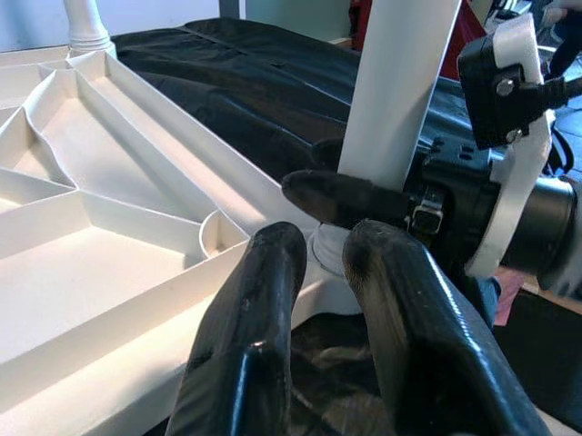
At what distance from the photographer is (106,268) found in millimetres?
206

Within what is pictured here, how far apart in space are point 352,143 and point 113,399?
0.147 metres

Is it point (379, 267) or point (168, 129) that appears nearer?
point (379, 267)

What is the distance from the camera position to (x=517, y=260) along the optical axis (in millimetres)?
163

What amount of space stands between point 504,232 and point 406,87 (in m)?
0.072

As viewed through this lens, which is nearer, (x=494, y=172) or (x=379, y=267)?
(x=379, y=267)

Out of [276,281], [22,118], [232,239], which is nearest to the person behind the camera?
[276,281]

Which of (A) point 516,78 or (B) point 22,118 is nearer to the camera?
(A) point 516,78

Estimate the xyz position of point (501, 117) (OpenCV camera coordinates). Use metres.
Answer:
(0.079, -0.038, 0.139)

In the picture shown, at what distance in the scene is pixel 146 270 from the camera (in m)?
0.206

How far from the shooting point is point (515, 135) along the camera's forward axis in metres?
0.139

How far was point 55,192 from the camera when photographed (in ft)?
0.747

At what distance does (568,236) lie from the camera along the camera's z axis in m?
0.151

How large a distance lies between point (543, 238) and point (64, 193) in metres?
0.250

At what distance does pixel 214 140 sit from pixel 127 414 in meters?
0.202

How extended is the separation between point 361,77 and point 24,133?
0.273 metres

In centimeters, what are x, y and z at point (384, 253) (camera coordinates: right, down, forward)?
(1.9, 0.8, 7.6)

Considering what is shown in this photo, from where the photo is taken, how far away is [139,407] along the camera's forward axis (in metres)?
0.144

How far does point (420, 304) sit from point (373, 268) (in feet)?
0.056

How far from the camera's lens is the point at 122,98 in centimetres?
39.2

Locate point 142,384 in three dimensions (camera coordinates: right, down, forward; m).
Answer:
(-0.060, 0.067, 0.147)

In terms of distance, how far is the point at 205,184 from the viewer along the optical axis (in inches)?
10.65

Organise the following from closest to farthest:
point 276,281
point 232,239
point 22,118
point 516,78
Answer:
point 276,281 → point 516,78 → point 232,239 → point 22,118
